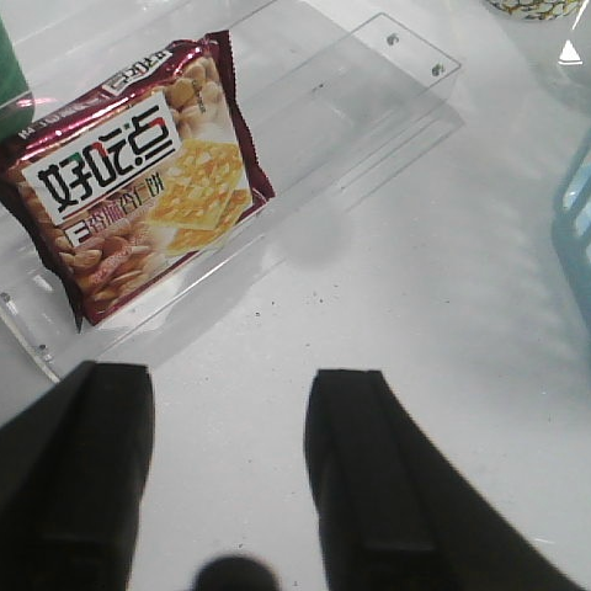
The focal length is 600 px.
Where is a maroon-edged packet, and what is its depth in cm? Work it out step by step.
Location: (132, 179)
Edges: (34, 241), (239, 113)
Size in pixels = √((239 − 34)² + (241 − 113)²) = 242 px
Real size ≈ 13.3 cm
Depth = focal length × real size ÷ size in pixels = 600 × 13.3 ÷ 242 = 33.0 cm
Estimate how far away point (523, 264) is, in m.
0.387
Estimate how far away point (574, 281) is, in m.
0.374
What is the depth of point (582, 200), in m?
0.353
